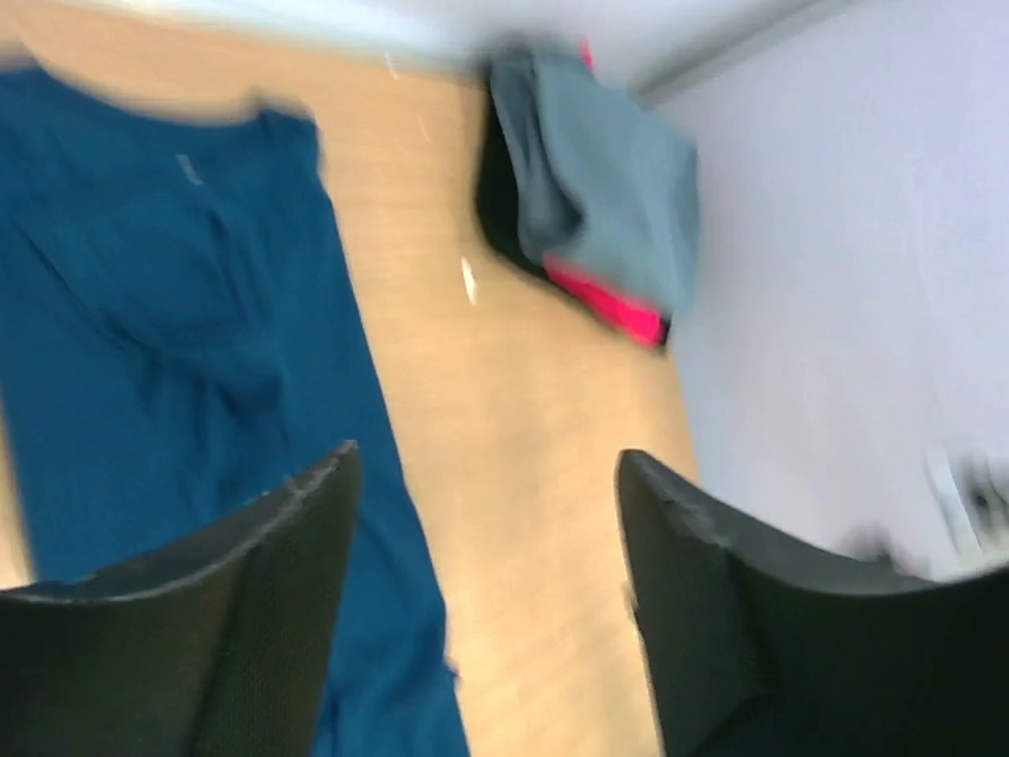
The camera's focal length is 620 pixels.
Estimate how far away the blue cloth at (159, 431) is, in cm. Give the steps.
Actual size ≈ 21.3 cm
Edge pixels: (16, 470), (373, 373)
Apparent size = √((373 − 16)² + (470 − 373)²) = 370 px
Depth = focal length × actual size ÷ apparent size = 620 × 21.3 ÷ 370 = 35.7 cm
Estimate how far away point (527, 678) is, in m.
0.523
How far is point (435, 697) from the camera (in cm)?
45.4
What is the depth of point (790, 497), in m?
0.700
